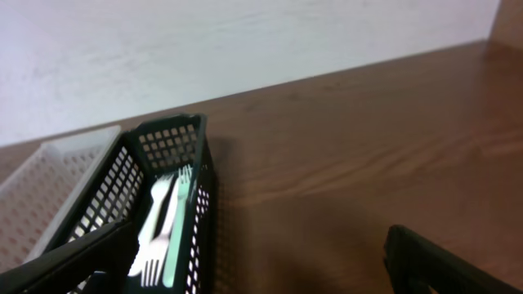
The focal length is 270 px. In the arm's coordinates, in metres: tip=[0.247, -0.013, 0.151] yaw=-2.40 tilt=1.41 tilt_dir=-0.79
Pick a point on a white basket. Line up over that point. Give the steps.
White basket: pixel (49, 180)
Where the gripper would land: below the picture
Offset right in the picture ~ -0.315 m
Offset up in the picture ~ 0.206 m
Picture right, in the arm's axes = (cos(yaw), sin(yaw)) = (cos(-2.40), sin(-2.40)) = (-0.737, -0.675)
Picture up, in the arm's axes = (-sin(yaw), cos(yaw)) = (0.675, -0.737)
Move = offset right * picture right + offset up * picture up = -0.315 * (-0.737, -0.675) + 0.206 * (0.675, -0.737) = (0.371, 0.061) m
Target = tip + move = (0.247, -0.013) + (0.371, 0.061) = (0.618, 0.048) m
Length of the move = sqrt(0.371**2 + 0.061**2) = 0.376 m
Lined up already (within 0.02 m)? 0.376 >= 0.02, so no
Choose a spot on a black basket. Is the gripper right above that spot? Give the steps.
Black basket: pixel (172, 142)
Where the gripper would land: below the picture
Offset right in the picture ~ -0.146 m
Offset up in the picture ~ 0.245 m
Picture right, in the arm's axes = (cos(yaw), sin(yaw)) = (cos(-2.40), sin(-2.40)) = (-0.737, -0.675)
Picture up, in the arm's axes = (-sin(yaw), cos(yaw)) = (0.675, -0.737)
Move = offset right * picture right + offset up * picture up = -0.146 * (-0.737, -0.675) + 0.245 * (0.675, -0.737) = (0.273, -0.082) m
Target = tip + move = (0.247, -0.013) + (0.273, -0.082) = (0.520, -0.095) m
Length of the move = sqrt(0.273**2 + (-0.082)**2) = 0.285 m
Lined up (within 0.02 m)? 0.285 >= 0.02, so no
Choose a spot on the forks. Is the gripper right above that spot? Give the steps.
Forks: pixel (164, 220)
Where the gripper would land: below the picture
Offset right in the picture ~ -0.146 m
Offset up in the picture ~ 0.144 m
Picture right, in the arm's axes = (cos(yaw), sin(yaw)) = (cos(-2.40), sin(-2.40)) = (-0.737, -0.675)
Picture up, in the arm's axes = (-sin(yaw), cos(yaw)) = (0.675, -0.737)
Move = offset right * picture right + offset up * picture up = -0.146 * (-0.737, -0.675) + 0.144 * (0.675, -0.737) = (0.205, -0.008) m
Target = tip + move = (0.247, -0.013) + (0.205, -0.008) = (0.452, -0.021) m
Length of the move = sqrt(0.205**2 + (-0.008)**2) = 0.205 m
Lined up (within 0.02 m)? 0.205 >= 0.02, so no
